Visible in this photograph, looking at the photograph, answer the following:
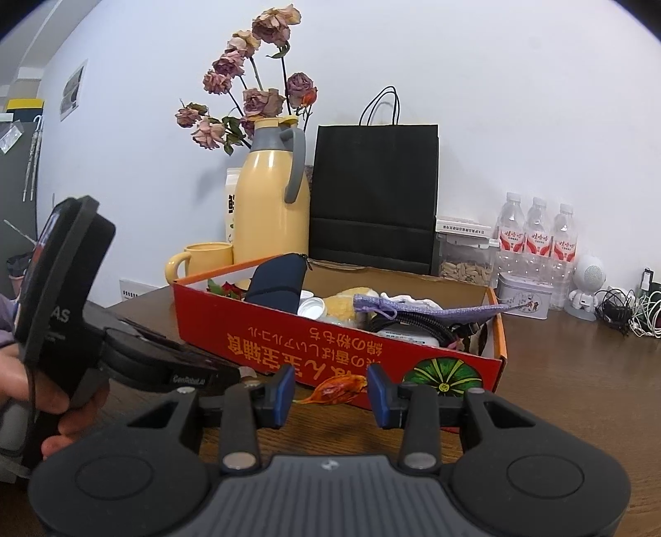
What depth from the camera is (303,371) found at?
256 millimetres

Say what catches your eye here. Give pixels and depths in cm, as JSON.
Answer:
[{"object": "black paper bag", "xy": [374, 193], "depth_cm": 56.3}, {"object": "orange-red wrapped sweet", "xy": [336, 390], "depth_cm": 17.9}]

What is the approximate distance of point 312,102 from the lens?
1.465 ft

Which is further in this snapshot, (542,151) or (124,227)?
(124,227)

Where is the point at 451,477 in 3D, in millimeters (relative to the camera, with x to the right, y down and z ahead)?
(23, 35, 49)

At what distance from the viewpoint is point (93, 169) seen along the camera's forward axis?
107.2 cm

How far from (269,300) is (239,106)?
0.71m

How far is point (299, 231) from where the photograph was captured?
52.5 cm

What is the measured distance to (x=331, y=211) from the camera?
605 mm

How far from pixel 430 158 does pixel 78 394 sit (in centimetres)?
57.8

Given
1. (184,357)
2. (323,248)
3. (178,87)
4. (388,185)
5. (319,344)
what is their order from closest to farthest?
1. (184,357)
2. (319,344)
3. (388,185)
4. (323,248)
5. (178,87)

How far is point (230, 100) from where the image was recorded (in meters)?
0.73

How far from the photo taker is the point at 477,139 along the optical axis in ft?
1.79

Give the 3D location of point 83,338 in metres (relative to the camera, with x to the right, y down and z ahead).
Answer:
(-0.125, 0.020, 0.117)

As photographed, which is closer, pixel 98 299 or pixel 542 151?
pixel 542 151

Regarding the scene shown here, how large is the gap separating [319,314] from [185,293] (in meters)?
0.14

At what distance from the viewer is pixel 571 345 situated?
364mm

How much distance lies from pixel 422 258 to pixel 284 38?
47.6 centimetres
